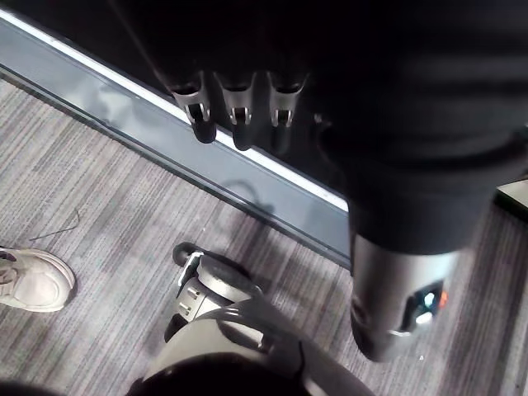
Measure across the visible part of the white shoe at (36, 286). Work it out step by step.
True span ≈ 12.1 cm
Edges: (36, 311), (38, 250)
Span in the image = √((38 − 36)² + (311 − 250)²) = 61 px
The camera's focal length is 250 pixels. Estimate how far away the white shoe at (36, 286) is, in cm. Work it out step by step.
Depth = focal length × true span / span in the image = 250 × 12.1 / 61 = 49.6 cm
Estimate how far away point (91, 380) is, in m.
0.486
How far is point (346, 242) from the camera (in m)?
0.466
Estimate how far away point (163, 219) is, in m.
0.560
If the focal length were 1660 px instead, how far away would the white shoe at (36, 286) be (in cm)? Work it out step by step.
Depth = focal length × true span / span in the image = 1660 × 12.1 / 61 = 329.3 cm
